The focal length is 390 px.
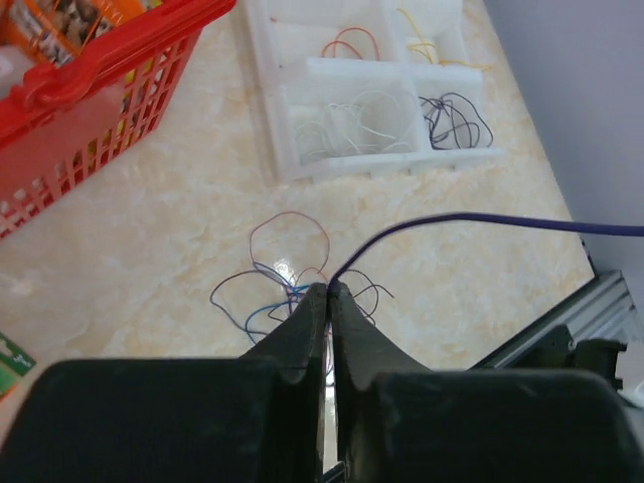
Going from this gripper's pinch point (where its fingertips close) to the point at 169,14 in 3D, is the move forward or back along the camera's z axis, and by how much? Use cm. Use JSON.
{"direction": "forward", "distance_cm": 6.5}

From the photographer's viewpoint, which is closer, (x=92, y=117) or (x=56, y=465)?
(x=56, y=465)

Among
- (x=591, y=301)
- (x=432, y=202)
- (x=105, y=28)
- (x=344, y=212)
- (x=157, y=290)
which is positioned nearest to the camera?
(x=105, y=28)

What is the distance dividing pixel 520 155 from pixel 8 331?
764 millimetres

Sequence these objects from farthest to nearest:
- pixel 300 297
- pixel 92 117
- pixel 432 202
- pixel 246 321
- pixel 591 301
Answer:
pixel 591 301, pixel 432 202, pixel 300 297, pixel 246 321, pixel 92 117

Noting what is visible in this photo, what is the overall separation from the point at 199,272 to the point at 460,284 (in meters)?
0.375

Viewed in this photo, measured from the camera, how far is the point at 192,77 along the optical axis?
466mm

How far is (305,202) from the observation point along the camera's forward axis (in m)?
0.501

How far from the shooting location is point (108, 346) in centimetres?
38.2

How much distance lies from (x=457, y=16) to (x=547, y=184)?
1.116ft

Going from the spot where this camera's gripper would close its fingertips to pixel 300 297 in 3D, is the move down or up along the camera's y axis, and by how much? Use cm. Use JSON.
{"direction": "down", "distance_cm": 4.7}

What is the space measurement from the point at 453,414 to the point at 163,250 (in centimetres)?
43.0

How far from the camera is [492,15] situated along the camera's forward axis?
793 mm

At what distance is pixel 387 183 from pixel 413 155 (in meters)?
0.079

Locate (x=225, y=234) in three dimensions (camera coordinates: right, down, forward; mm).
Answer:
(-116, -8, 451)

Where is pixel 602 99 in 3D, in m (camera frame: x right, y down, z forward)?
(0.486, -0.253, 0.687)

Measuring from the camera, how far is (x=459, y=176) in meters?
0.627

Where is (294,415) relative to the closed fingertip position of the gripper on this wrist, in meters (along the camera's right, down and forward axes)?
(-0.005, 0.003, -0.099)

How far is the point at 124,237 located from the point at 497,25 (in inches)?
31.73

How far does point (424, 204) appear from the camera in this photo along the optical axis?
0.585 m

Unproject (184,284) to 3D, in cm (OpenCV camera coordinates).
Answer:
(-15.4, 4.5, 42.3)

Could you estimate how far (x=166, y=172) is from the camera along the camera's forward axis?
43.4 cm

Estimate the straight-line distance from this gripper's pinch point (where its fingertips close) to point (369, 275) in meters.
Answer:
0.379

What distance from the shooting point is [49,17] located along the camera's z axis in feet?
0.997

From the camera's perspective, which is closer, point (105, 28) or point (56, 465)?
point (56, 465)

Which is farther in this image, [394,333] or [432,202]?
[432,202]

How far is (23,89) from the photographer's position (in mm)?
176
